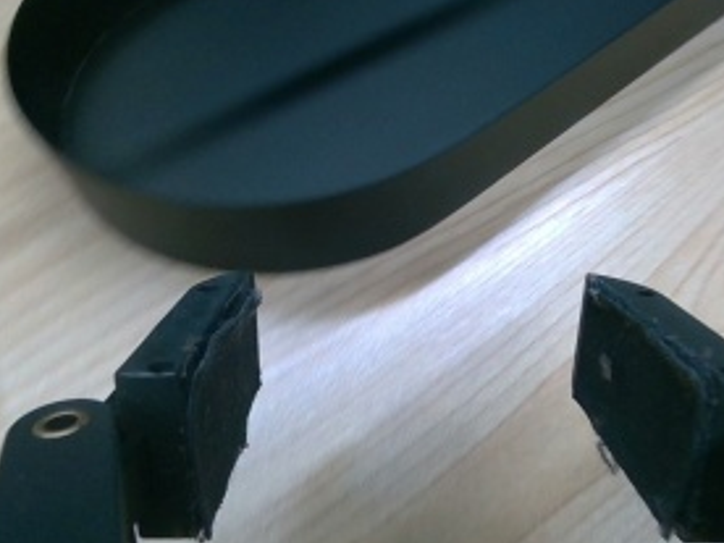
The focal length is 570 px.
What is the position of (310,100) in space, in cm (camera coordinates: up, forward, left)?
(5.6, 18.7, 1.7)

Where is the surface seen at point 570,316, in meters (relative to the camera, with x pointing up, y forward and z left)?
(-0.011, 0.141, -0.052)

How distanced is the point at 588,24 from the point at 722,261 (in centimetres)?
10.2

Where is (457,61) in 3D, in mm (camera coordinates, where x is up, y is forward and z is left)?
(71, 194, -33)

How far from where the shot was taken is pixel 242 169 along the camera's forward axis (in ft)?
0.56

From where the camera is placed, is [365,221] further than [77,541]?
Yes

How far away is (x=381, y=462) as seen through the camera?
0.12 meters

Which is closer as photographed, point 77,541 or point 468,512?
point 77,541

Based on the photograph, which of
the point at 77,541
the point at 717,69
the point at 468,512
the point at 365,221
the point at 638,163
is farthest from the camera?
the point at 717,69

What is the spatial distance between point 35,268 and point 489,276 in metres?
0.12

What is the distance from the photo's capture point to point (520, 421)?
128 millimetres

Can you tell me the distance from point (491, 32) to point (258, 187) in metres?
0.10

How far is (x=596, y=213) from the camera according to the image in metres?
0.16

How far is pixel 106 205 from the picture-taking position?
0.480 feet

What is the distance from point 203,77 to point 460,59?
88mm

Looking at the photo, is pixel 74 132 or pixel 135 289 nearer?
pixel 135 289

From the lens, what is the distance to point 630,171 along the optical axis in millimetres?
165

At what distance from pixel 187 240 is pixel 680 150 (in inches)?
5.66

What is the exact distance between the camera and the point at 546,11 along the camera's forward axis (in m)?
0.21

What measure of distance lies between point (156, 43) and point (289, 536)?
6.93 inches

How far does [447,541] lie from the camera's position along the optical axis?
0.12m

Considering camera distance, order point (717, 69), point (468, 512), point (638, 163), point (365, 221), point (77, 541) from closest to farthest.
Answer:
1. point (77, 541)
2. point (468, 512)
3. point (365, 221)
4. point (638, 163)
5. point (717, 69)

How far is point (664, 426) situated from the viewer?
0.07 m
